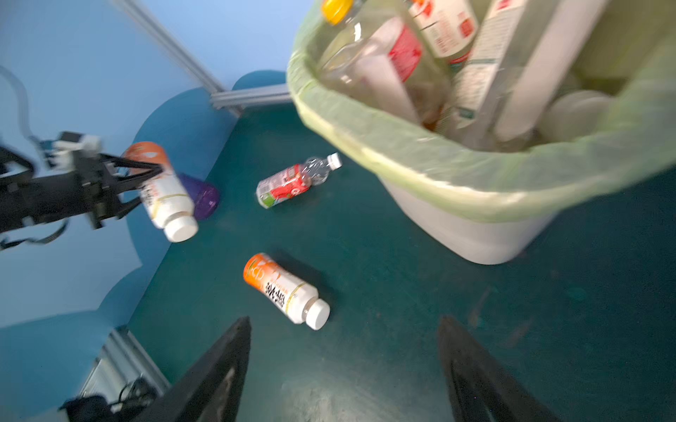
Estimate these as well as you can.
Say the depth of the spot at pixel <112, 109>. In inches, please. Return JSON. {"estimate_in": 23.9}
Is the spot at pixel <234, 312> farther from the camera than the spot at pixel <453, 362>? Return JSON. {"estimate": true}
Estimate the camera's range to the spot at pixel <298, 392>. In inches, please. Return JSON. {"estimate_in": 15.0}
